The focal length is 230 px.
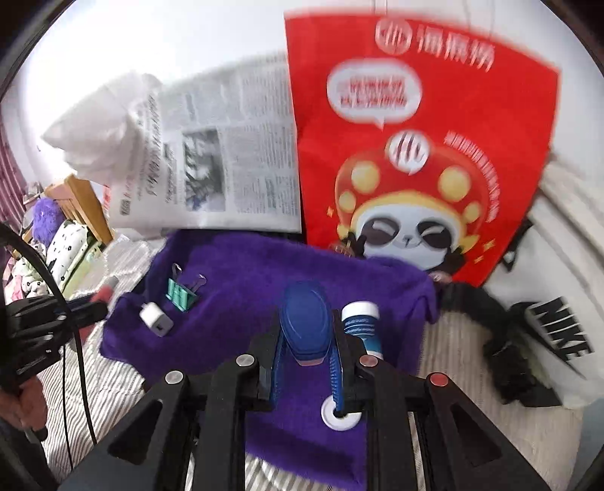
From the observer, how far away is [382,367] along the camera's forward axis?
7.1 centimetres

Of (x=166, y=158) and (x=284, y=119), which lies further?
(x=166, y=158)

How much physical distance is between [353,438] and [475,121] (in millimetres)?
272

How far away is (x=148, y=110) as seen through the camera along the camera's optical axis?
20.9 centimetres

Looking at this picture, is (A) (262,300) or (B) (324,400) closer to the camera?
(B) (324,400)

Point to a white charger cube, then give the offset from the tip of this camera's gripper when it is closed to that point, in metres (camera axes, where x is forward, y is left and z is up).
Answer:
(156, 319), offset (0.082, 0.169, -0.033)

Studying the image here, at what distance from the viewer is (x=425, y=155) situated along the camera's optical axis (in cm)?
15.6

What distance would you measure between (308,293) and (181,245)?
0.269 m

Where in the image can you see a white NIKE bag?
(559, 329)

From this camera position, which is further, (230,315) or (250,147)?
(230,315)

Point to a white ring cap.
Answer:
(342, 414)

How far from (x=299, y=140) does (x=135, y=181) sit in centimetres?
22.6

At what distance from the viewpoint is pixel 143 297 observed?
0.241 m

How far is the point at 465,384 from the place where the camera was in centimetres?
16.5

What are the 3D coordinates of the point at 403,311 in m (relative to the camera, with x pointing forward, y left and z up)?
(0.215, -0.097, -0.054)

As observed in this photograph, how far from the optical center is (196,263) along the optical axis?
0.973ft

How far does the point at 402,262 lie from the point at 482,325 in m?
0.130

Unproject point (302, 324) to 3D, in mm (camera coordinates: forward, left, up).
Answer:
(92, 2, -28)

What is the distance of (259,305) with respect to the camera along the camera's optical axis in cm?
24.9

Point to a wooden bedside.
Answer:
[83, 204]

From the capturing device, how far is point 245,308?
0.247 metres
